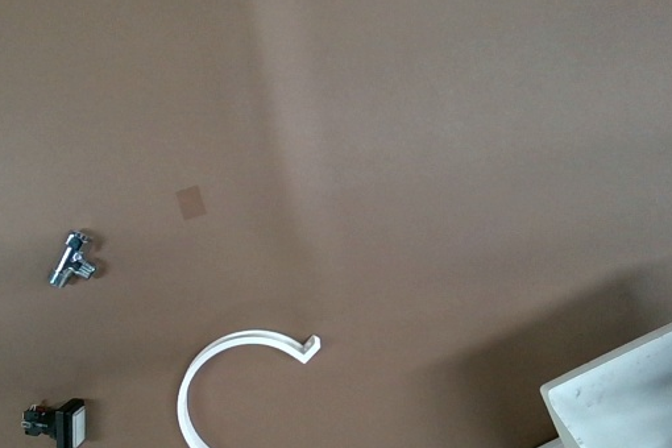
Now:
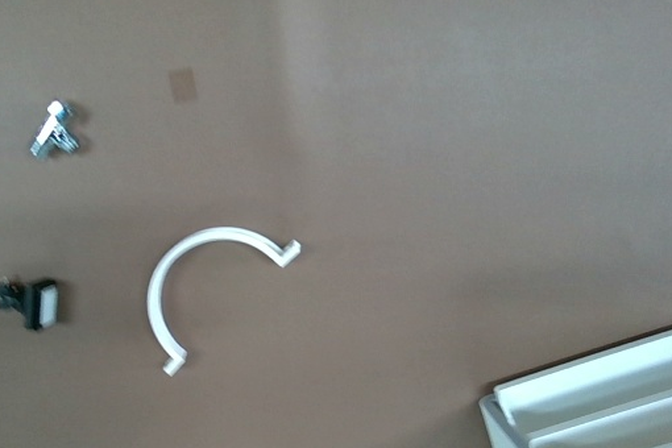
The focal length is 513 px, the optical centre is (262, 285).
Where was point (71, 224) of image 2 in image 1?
[94, 345]
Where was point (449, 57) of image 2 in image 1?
[441, 148]
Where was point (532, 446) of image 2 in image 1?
out of view
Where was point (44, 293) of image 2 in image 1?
[74, 417]
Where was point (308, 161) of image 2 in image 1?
[319, 259]
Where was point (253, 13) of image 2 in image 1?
[251, 131]
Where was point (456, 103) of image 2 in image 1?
[453, 189]
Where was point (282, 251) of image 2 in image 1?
[303, 347]
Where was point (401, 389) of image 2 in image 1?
out of view
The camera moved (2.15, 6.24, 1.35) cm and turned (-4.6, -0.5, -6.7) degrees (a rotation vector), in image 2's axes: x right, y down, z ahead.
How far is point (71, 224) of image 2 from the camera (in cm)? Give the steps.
In image 1: (94, 345)
Lens distortion: small
Corrected for the turn = (94, 345) rotated by (4.6, 0.5, 6.7) degrees = (96, 284)
Parallax in y = 284 - 224 = 60 px
Pixels from centre = 284 - 285 = -1 px
Depth = (focal length * move down - pixels from centre * move ahead) / parallax = (513 * 6.24 - (-1) * 1.35) / 60 = (3201.12 - (-1.35)) / 60 = 3202.47 / 60 = 53.4 cm
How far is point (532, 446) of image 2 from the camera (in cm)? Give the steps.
In image 1: out of view, so can't triangulate
Estimated depth ~ 49.9 cm
